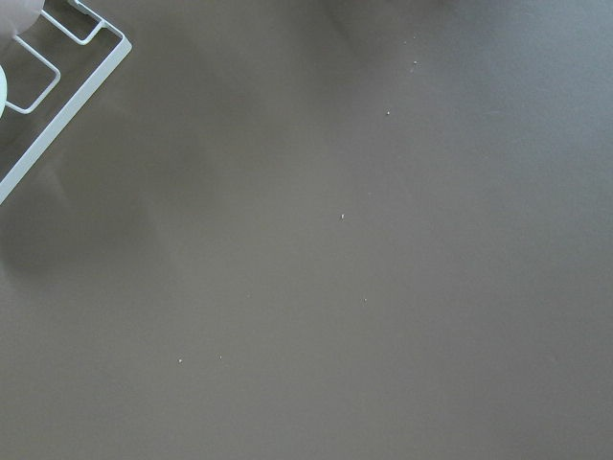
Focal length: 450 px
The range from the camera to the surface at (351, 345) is 32.5 centimetres.
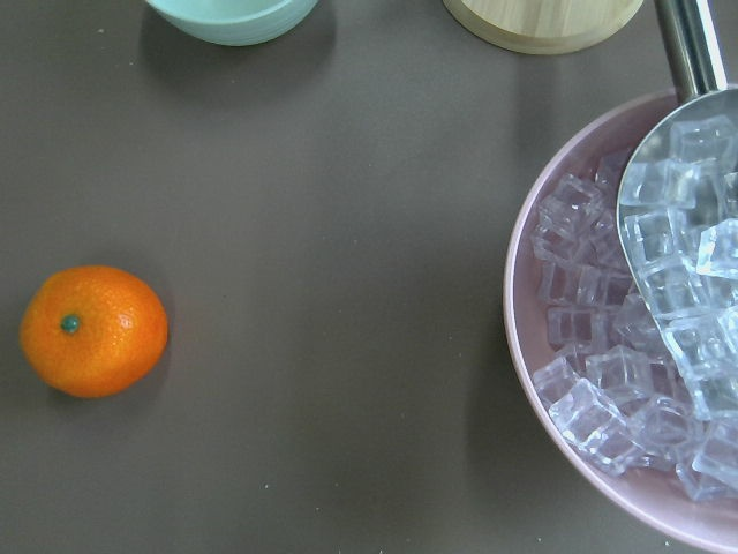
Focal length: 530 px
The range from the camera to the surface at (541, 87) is 35.3 centimetres.
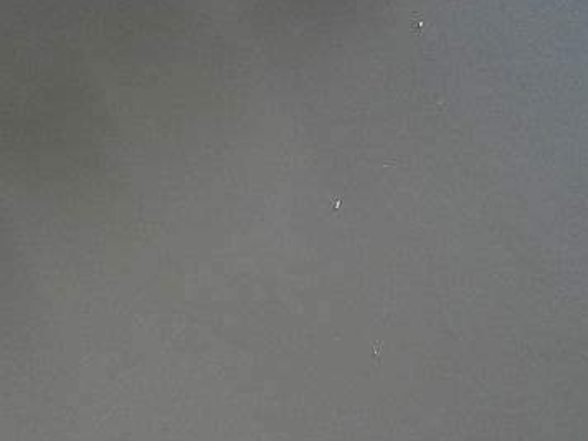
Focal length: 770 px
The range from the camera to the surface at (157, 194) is 33.5 centimetres.
